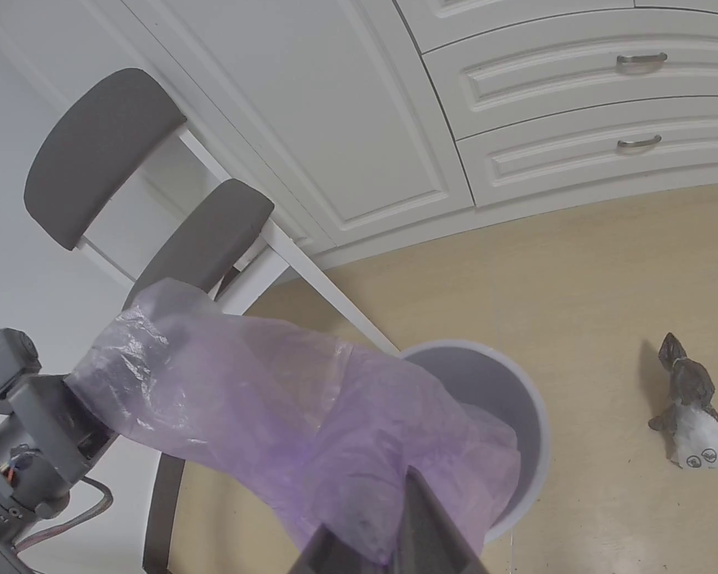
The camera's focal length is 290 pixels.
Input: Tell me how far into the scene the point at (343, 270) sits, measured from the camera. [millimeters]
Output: 913 mm
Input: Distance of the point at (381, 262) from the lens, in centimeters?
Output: 84.4 cm
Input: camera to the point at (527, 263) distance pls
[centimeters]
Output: 58.9 cm
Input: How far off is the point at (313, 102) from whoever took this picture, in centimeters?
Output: 51.6 cm
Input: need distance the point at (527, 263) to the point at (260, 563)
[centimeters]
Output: 93.6 cm
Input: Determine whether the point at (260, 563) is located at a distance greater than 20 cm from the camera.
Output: yes
